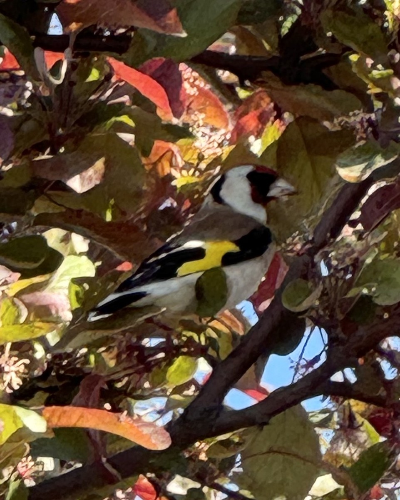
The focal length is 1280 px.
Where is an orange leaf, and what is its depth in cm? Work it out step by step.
Location: (109, 425)
Opposite edges: (43, 410), (170, 439)
Size in the image = √((170 - 43)² + (439 - 410)²) = 130 px
Real size ≈ 5.9 cm
Distance from the camera = focal length × real size / size in the image = 1280 × 5.9 / 130 = 58.1 cm
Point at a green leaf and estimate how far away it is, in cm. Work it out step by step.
Location: (304, 173)
Opposite edges: (285, 239), (318, 123)
Size in the image = √((318 - 285)² + (239 - 123)²) = 121 px
Real size ≈ 6.4 cm
Distance from the camera = focal length × real size / size in the image = 1280 × 6.4 / 121 = 67.7 cm
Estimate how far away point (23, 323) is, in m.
0.588
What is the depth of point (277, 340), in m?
0.671
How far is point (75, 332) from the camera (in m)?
0.629
